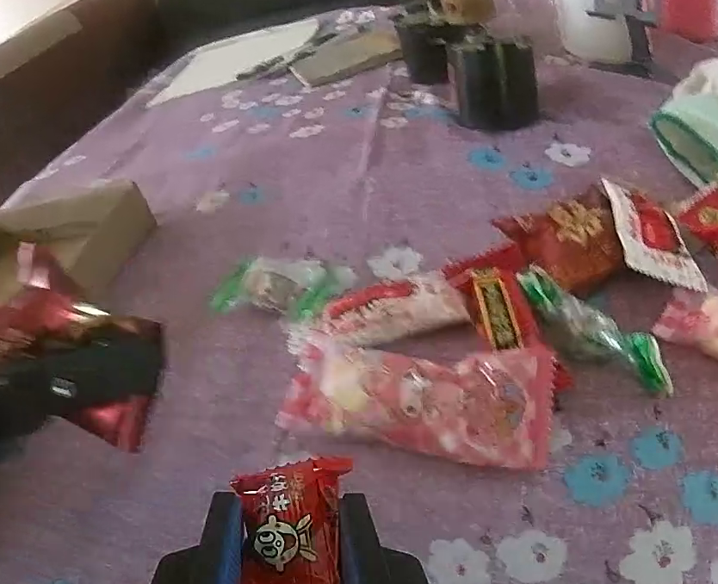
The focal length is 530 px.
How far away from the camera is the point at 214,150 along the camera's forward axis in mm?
415

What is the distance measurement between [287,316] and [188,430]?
0.070m

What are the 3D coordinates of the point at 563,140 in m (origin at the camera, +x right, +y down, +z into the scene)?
(0.128, -0.096, 0.303)

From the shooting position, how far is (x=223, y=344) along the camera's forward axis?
0.242 m

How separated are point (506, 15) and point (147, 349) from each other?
42.4 cm

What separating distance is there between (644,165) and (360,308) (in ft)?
0.629

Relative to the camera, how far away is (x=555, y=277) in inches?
8.29

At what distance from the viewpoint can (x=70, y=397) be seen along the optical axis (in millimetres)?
130

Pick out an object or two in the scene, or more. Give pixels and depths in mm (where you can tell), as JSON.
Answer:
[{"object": "small red candy", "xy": [288, 537], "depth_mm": 107}, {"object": "box", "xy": [90, 226]}]

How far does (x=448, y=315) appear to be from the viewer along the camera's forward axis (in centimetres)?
21.2

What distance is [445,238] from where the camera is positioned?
0.261 m

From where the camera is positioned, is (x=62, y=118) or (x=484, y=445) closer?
(x=484, y=445)

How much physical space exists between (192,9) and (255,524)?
179.9cm

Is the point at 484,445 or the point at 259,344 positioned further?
the point at 259,344

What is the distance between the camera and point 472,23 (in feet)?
0.998

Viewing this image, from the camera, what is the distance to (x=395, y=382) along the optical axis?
0.182 metres

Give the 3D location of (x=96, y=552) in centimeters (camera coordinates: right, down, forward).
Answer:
(-10.1, 10.0, 16.9)

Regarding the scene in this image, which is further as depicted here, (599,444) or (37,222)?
(37,222)
